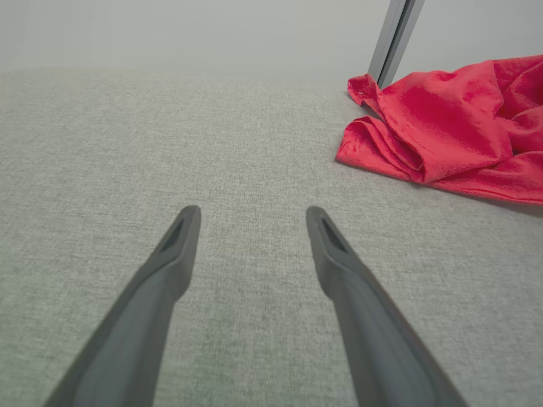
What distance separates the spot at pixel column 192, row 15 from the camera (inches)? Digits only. 21.8
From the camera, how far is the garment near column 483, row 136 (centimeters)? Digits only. 20.3
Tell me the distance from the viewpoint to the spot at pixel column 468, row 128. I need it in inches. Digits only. 8.3
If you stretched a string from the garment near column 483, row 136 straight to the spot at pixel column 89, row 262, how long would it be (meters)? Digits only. 0.270
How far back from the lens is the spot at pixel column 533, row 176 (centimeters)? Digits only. 18.8
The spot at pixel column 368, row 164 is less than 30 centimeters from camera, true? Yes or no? yes
